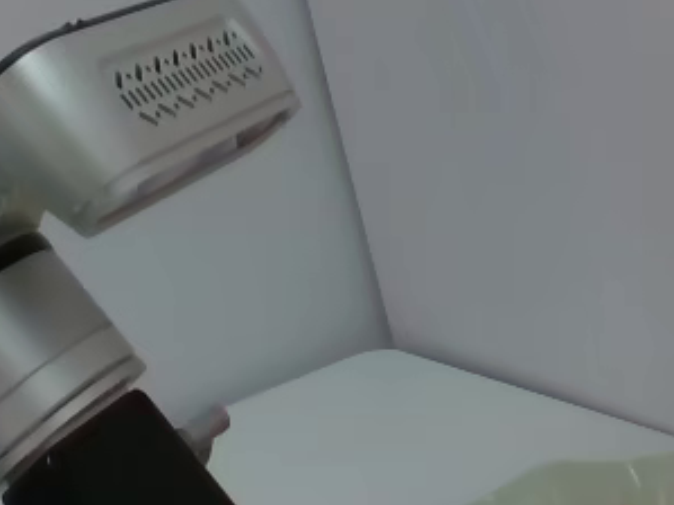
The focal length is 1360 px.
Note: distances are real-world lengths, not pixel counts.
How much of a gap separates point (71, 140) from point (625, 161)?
417mm

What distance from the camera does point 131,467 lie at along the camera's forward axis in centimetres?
37.5

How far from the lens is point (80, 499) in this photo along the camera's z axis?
0.369 meters

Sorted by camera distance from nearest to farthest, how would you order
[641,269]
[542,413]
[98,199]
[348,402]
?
1. [98,199]
2. [641,269]
3. [542,413]
4. [348,402]

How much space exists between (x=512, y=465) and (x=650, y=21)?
0.253 m

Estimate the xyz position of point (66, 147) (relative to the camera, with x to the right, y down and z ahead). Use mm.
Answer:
(-69, -27, 345)

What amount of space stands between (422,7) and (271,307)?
0.877ft

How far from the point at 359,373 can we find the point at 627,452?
0.268 m

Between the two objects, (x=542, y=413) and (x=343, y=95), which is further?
(x=343, y=95)

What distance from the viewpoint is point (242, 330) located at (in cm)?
97.4

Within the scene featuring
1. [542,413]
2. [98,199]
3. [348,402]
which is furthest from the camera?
[348,402]

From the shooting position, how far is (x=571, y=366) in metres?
0.812

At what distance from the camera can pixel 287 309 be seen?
98.8cm

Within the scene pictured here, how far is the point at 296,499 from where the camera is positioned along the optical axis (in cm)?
77.4

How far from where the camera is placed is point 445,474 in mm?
761

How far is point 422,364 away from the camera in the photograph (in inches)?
37.34

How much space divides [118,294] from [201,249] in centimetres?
6.7

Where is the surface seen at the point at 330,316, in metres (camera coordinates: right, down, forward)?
(-0.005, 0.047, 1.005)

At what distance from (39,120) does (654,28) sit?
0.384 metres

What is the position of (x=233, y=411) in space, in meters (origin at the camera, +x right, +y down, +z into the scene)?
(-0.072, 0.110, 0.944)

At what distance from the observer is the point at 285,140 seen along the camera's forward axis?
96.7 centimetres

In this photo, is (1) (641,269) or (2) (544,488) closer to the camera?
(2) (544,488)

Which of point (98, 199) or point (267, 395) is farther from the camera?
point (267, 395)
